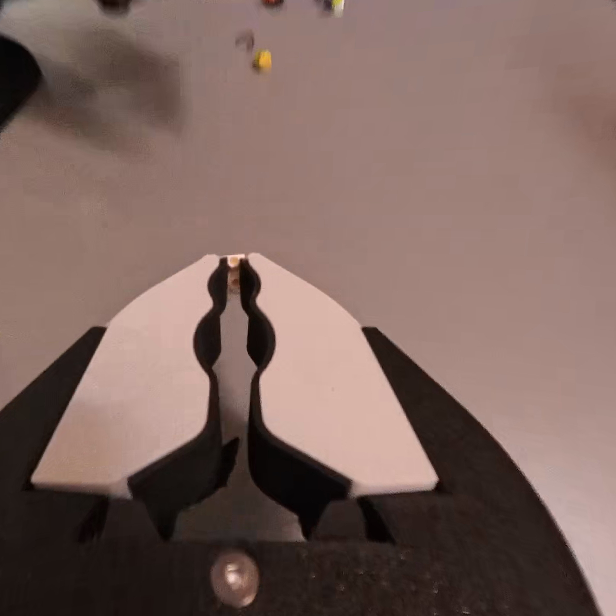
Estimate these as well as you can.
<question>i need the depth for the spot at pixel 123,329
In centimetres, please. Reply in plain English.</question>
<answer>The spot at pixel 123,329 sits 8.8 centimetres from the camera.</answer>
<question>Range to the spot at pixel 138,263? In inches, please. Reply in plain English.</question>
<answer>The camera is separated from the spot at pixel 138,263 by 8.2 inches.</answer>
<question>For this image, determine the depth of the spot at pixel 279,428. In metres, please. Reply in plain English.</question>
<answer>The spot at pixel 279,428 has a depth from the camera of 0.073 metres.</answer>
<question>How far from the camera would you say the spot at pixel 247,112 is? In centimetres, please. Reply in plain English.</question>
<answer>Measured from the camera, the spot at pixel 247,112 is 26.2 centimetres away.</answer>
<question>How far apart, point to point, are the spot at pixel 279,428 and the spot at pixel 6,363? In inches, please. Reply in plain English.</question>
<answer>In the real scene, the spot at pixel 279,428 and the spot at pixel 6,363 are separated by 6.9 inches, point to point.</answer>
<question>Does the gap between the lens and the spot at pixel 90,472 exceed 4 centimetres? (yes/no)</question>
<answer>Yes</answer>
